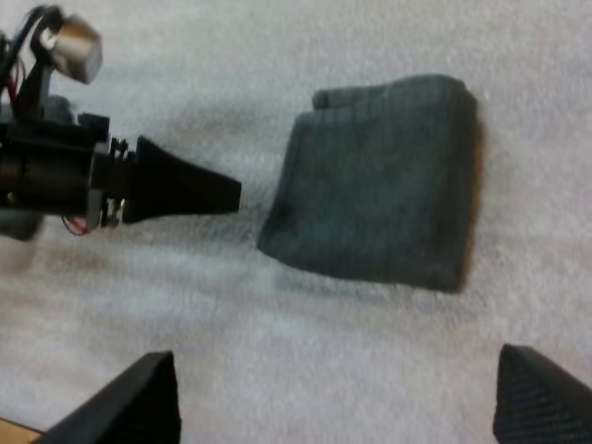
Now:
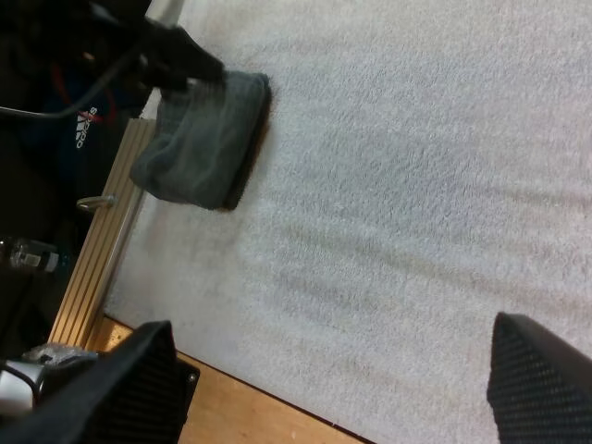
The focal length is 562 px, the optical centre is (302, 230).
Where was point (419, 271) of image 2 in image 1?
[232, 292]
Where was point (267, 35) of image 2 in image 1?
hidden
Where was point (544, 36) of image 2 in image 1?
[336, 68]
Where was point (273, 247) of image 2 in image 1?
[79, 276]
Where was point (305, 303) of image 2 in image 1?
[116, 334]
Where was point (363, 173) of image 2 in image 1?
hidden
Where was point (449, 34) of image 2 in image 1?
[253, 62]
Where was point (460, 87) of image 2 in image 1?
[265, 112]
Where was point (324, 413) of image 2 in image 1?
out of view
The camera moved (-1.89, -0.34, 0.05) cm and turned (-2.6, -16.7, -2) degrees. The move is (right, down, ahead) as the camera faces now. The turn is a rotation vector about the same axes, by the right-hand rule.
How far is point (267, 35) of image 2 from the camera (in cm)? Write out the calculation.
In image 1: hidden, so can't triangulate
Estimated depth ≈ 66.7 cm
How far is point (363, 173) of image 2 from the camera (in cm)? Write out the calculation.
In image 1: hidden, so can't triangulate
Estimated depth ≈ 52.4 cm
